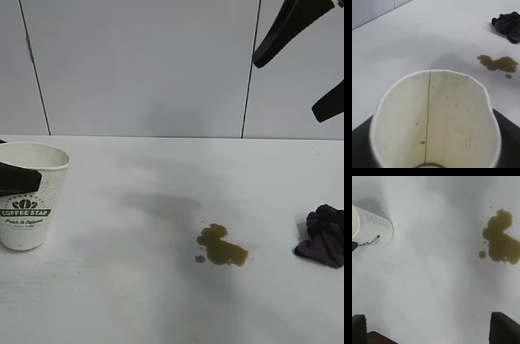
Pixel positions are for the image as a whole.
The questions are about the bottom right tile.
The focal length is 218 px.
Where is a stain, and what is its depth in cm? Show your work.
Pixel: (501, 239)
Opposite edges: (492, 216), (512, 264)
Size in the image = √((512 − 492)² + (264 − 216)²) = 52 px
Actual size ≈ 7.1 cm
Distance = focal length × actual size ÷ size in the image = 218 × 7.1 ÷ 52 = 29.8 cm
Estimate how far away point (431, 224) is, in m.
0.368
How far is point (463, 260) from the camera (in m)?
0.342
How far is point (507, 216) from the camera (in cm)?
29.2
